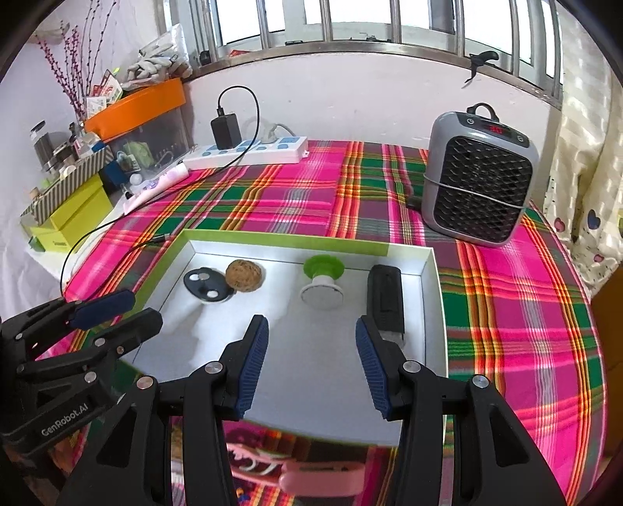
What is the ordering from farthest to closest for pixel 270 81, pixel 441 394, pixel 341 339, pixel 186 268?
1. pixel 270 81
2. pixel 186 268
3. pixel 341 339
4. pixel 441 394

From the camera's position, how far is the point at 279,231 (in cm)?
26.0

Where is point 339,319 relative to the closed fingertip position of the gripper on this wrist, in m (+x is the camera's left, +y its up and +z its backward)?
(-0.022, -0.009, -0.052)

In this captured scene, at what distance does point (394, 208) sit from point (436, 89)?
33.0 centimetres

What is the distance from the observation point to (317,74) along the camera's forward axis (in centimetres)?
39.0

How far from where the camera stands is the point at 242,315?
0.627 feet

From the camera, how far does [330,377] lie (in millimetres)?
151

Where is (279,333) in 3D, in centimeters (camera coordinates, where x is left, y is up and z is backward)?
(2.3, -5.6, -17.7)

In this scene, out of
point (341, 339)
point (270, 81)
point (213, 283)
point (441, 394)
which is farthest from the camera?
point (270, 81)

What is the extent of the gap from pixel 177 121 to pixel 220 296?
53.7cm

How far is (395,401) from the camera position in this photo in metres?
0.065

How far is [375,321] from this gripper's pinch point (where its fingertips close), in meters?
0.051

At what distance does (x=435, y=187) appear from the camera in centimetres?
20.0

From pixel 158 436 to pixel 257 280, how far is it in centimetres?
15.5

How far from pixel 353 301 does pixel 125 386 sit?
220 mm

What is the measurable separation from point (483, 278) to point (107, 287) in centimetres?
43.5

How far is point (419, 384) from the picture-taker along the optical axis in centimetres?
6.6

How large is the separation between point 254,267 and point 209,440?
16.0cm

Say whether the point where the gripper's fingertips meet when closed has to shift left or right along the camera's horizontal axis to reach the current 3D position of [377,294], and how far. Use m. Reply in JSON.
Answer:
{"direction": "right", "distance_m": 0.048}

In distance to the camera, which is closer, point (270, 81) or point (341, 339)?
point (341, 339)

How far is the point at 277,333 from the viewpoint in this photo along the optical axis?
0.178 metres

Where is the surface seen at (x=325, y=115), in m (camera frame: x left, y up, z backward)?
(-0.033, 0.319, -0.455)

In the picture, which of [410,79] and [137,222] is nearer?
[137,222]

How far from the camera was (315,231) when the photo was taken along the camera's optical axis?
25.4 centimetres

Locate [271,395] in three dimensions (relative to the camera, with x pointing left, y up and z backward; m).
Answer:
(0.026, -0.093, -0.145)

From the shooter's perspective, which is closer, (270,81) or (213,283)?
(213,283)

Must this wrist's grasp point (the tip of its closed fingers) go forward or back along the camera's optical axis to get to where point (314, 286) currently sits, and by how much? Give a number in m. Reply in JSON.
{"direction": "forward", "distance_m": 0.040}
